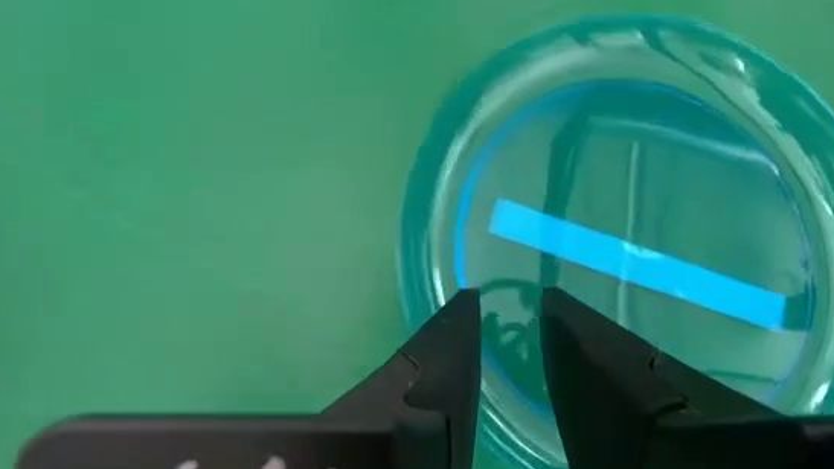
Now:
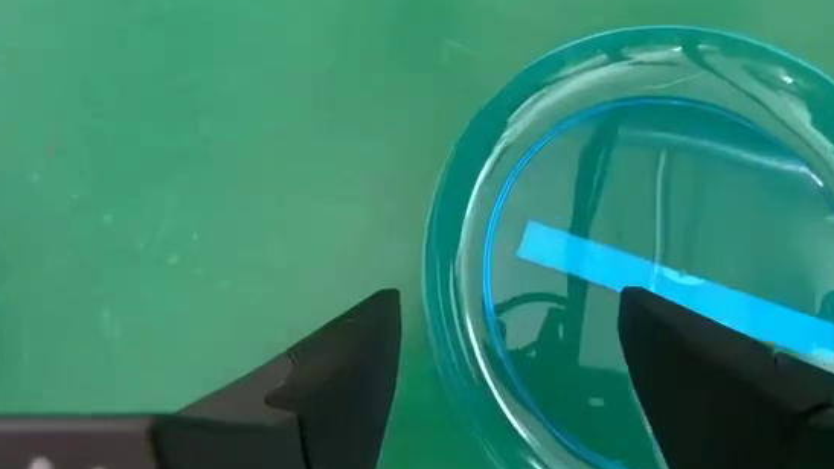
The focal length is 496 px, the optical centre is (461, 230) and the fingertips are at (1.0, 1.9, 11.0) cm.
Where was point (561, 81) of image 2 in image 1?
[532, 68]
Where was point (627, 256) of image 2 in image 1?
[597, 234]
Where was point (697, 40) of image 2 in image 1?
[657, 27]
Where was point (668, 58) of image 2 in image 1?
[630, 43]
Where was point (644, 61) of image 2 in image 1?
[608, 45]
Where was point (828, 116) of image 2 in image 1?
[774, 97]
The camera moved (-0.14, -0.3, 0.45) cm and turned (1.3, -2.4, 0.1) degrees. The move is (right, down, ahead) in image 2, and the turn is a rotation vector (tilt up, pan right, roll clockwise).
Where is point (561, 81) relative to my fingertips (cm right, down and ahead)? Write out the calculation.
Match in image 1: (532, 68)
Lens distortion: small
With the camera's turn undone = (532, 68) rotated by (-1.3, 2.4, -0.1) degrees = (552, 79)
Shift in x = 552 - 561 = -9 px, too small to triangulate
Depth by eye ≈ 15.8 cm
Right of the camera = (x - centre x) · depth / focal length = (561 - 461) · 15.8 / 496 = 3.2 cm
Down from the camera = (y - centre y) · depth / focal length = (81 - 230) · 15.8 / 496 = -4.7 cm
From the fingertips = (right, down, depth) - fingertips = (3.2, -4.7, 15.8) - (1.0, 1.9, 11.0) = (2.2, -6.6, 4.8) cm
Would the fingertips close on that exact spot? no
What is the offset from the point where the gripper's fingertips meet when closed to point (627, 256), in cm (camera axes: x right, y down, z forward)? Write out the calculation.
Match in image 1: (597, 234)
Lens distortion: small
With the camera's turn undone = (597, 234) rotated by (-1.3, 2.4, -0.1) degrees = (620, 245)
Shift in y = 245 - 256 = -11 px
Pixels from centre = 245 - 230 = 15 px
Depth = (focal length · move down - pixels from centre · move ahead) / shift = (496 · (-0.3) - 15 · 0.45) / (-11) = (-148.8 - 6.75) / (-11) = -155.55 / (-11) = 14.1 cm
Right of the camera = (x - centre x) · depth / focal length = (627 - 461) · 14.1 / 496 = 4.7 cm
Down from the camera = (y - centre y) · depth / focal length = (256 - 230) · 14.1 / 496 = 0.7 cm
From the fingertips = (right, down, depth) - fingertips = (4.7, 0.7, 14.1) - (1.0, 1.9, 11.0) = (3.7, -1.2, 3.1) cm
Would the fingertips close on that exact spot? no
